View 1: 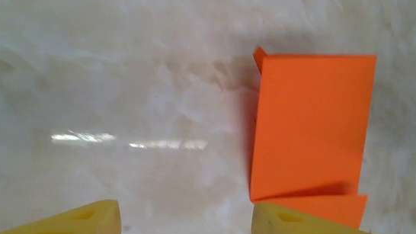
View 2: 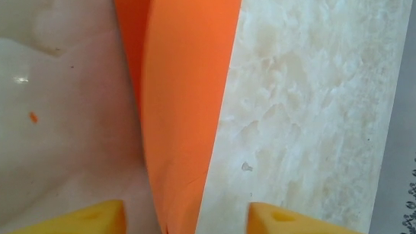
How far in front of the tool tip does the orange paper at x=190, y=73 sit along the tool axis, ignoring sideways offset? Approx. 0.059 m
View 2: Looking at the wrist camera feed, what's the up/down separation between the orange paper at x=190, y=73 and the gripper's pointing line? Up: 0.026 m
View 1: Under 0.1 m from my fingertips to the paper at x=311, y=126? Nope
